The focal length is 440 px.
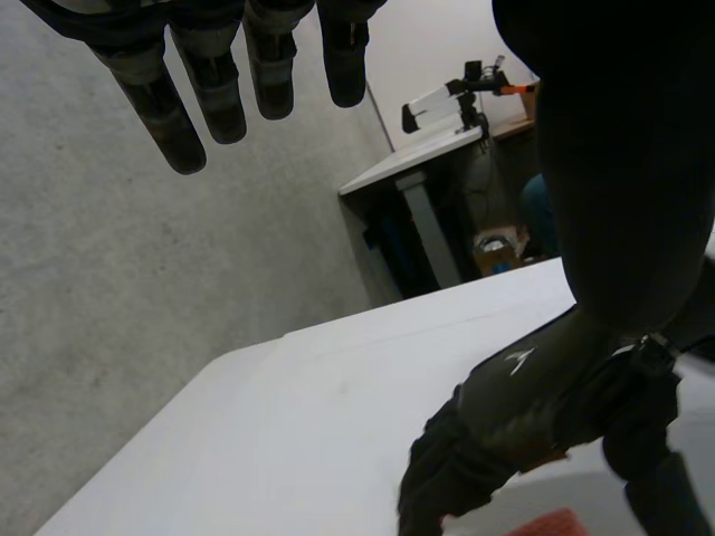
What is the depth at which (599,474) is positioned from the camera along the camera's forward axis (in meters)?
0.29

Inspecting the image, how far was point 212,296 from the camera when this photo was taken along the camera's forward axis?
95.1cm

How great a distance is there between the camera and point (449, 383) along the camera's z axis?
465 mm

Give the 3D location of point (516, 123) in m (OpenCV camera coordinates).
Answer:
(0.773, -0.727, 2.135)

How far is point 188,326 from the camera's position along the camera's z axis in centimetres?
86.6

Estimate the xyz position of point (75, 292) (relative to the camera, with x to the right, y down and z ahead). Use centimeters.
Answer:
(-44.2, 3.2, 68.0)

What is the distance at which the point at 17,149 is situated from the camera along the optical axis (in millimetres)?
663

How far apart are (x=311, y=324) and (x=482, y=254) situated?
0.93 metres

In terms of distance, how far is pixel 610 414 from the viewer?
19.2 centimetres

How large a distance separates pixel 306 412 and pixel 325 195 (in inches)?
47.08

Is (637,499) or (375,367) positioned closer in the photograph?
(637,499)

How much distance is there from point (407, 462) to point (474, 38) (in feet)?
7.83

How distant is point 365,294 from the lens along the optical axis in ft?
5.64

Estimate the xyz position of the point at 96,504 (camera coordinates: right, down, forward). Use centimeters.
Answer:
(-32.7, 29.1, 54.3)

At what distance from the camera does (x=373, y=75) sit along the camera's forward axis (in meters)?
2.48

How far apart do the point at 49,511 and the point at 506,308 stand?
650 millimetres

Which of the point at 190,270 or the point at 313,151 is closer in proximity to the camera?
the point at 190,270

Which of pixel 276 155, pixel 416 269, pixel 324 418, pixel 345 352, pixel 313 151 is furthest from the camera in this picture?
pixel 416 269

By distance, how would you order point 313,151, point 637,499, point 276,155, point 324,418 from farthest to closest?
point 313,151 > point 276,155 > point 324,418 > point 637,499

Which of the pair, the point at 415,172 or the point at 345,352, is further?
the point at 415,172

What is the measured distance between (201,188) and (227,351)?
0.38 metres

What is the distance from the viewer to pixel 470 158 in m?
2.09

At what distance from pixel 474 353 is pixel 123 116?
2.666 feet
